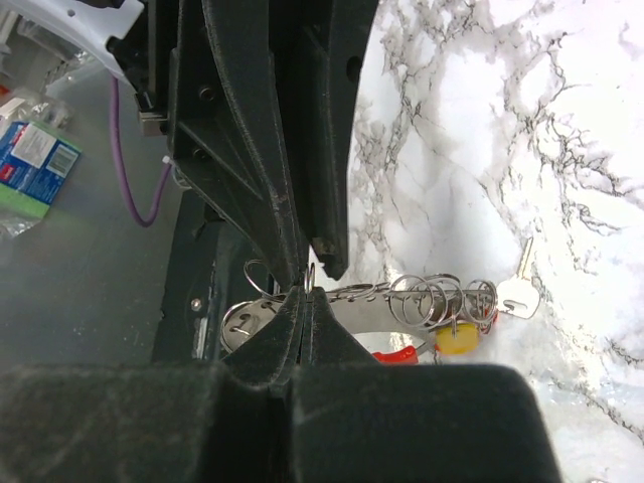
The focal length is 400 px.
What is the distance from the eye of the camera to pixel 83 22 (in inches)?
11.60

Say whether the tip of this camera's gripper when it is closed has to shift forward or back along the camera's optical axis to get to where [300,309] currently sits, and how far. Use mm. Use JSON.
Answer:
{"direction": "back", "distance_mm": 31}

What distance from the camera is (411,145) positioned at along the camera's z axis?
1.093 feet

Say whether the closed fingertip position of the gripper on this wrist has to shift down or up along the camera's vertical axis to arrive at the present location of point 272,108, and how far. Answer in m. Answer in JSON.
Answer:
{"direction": "up", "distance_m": 0.065}

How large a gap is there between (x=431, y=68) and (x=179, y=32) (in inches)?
11.14

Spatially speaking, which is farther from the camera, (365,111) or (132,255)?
(132,255)

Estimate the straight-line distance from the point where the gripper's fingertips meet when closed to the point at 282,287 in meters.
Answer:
0.012

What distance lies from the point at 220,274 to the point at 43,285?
0.965 feet

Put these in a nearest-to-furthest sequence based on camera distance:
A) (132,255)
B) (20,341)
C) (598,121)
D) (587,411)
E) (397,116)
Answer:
(587,411) → (598,121) → (397,116) → (132,255) → (20,341)

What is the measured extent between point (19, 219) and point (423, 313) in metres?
0.603

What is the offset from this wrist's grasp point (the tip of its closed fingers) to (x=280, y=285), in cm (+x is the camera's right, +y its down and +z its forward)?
(-1.1, -0.4, 0.5)

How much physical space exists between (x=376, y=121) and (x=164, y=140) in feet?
0.944

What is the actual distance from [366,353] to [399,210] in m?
0.239

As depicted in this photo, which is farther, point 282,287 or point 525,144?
point 525,144

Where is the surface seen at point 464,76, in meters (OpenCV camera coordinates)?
(0.119, -0.143, 0.336)

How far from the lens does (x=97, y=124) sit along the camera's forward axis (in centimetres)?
59.9

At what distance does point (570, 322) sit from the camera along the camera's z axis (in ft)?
0.769

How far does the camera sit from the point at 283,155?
137 mm

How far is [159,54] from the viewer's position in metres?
0.148

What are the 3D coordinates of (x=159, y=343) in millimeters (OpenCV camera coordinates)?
(-156, 95, 372)

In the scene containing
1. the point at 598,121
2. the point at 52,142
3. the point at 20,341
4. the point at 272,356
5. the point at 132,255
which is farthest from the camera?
the point at 52,142

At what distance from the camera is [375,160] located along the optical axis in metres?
0.344

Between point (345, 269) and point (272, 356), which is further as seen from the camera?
point (345, 269)

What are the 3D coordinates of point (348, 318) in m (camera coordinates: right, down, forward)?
(0.010, 0.032, 0.169)

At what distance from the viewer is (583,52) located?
0.295 meters

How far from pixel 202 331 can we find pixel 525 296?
0.863ft

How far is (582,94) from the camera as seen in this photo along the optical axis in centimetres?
28.3
